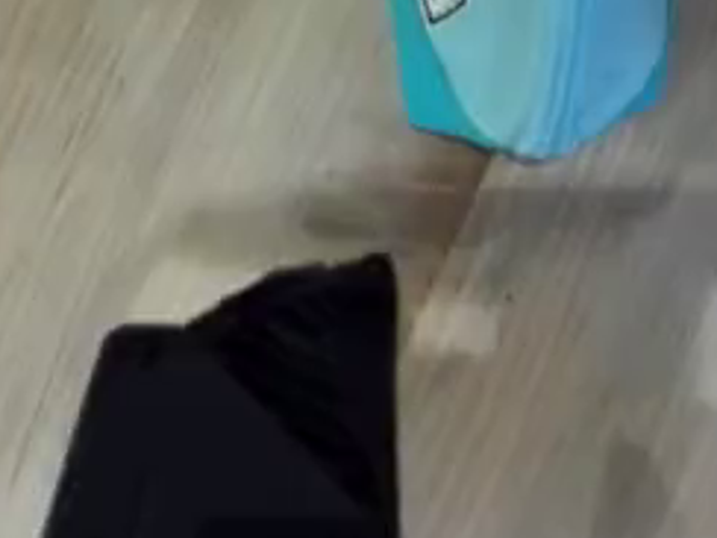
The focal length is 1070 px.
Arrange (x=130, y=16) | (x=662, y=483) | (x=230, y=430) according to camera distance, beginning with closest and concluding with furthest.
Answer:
(x=230, y=430) → (x=662, y=483) → (x=130, y=16)

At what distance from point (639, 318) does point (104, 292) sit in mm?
166

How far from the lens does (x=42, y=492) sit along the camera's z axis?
340mm

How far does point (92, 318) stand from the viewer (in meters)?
0.34

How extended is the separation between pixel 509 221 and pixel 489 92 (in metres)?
0.06

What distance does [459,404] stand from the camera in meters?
0.33

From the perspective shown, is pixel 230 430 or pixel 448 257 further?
pixel 448 257

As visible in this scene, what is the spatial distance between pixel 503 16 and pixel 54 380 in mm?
181

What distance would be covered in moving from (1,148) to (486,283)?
16.0cm

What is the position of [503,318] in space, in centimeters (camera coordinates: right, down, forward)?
(4.5, 1.5, 32.6)

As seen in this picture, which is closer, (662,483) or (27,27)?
(662,483)

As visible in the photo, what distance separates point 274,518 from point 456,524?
20.7 centimetres

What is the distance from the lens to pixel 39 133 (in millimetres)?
343

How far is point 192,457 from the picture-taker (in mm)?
139

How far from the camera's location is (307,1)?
335 millimetres

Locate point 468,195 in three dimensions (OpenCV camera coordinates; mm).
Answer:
(34, -23, 328)

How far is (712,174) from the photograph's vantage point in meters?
0.32

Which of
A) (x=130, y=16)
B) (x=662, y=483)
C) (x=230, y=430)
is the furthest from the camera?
(x=130, y=16)

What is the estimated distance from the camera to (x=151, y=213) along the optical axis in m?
0.34

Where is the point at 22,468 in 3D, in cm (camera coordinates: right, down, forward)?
(-10.4, 6.2, 34.1)

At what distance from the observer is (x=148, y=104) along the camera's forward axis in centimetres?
34.0

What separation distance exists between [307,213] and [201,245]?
35 millimetres

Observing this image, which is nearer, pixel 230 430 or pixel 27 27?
pixel 230 430
